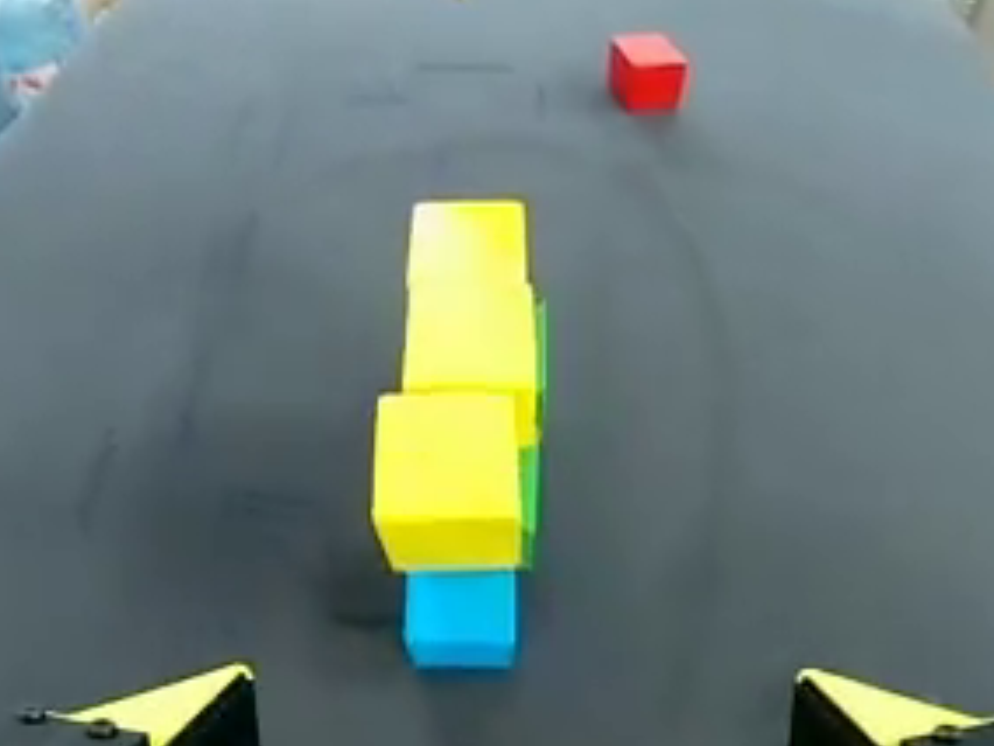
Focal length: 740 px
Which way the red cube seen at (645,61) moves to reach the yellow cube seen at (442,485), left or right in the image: left.
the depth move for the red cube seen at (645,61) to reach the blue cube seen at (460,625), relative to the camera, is closer
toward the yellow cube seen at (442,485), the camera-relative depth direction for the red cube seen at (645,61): closer
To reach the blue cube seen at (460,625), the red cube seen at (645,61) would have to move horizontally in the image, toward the left.
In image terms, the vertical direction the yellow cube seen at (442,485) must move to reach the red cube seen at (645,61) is up.
